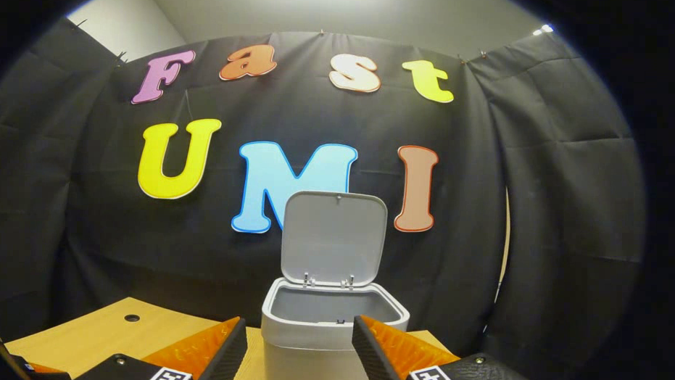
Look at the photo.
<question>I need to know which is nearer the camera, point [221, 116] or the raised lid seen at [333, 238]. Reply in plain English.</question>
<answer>For point [221, 116] versus the raised lid seen at [333, 238], closer to the camera is the raised lid seen at [333, 238].</answer>
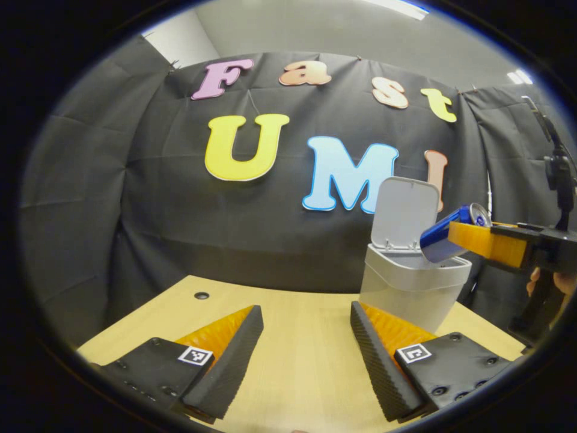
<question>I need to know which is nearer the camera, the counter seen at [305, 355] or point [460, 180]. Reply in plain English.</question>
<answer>For the counter seen at [305, 355] versus point [460, 180], closer to the camera is the counter seen at [305, 355].</answer>
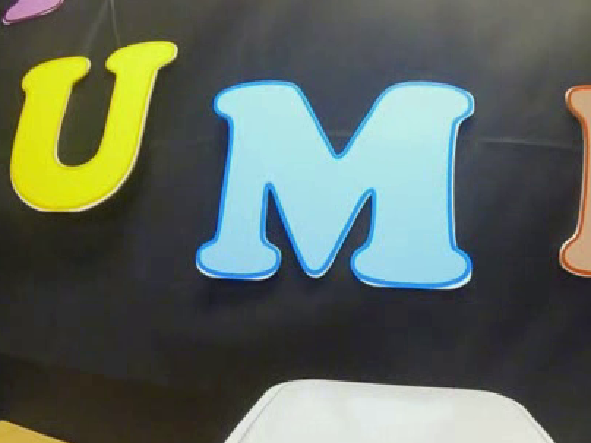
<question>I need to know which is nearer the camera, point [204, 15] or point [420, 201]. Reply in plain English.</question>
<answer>For point [204, 15] versus point [420, 201], closer to the camera is point [420, 201].</answer>
